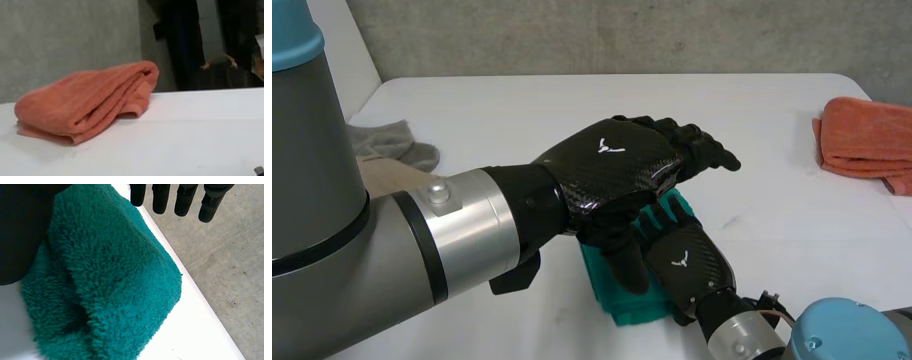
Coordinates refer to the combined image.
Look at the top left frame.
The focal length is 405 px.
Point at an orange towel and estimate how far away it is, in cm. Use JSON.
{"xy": [89, 100], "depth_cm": 66.1}
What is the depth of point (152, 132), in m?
0.63
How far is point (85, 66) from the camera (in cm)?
136.5
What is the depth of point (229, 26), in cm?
193.3
